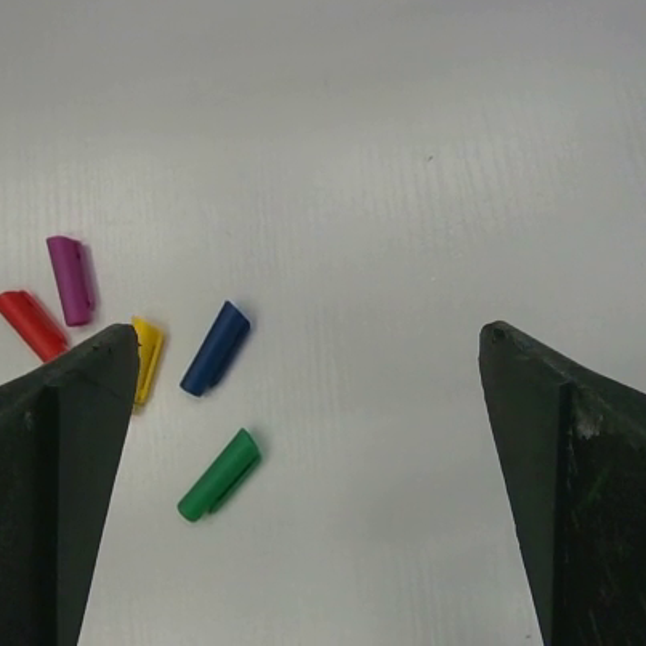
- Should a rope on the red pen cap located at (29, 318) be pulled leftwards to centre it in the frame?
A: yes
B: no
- B
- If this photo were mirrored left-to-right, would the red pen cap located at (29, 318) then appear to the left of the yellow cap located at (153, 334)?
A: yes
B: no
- B
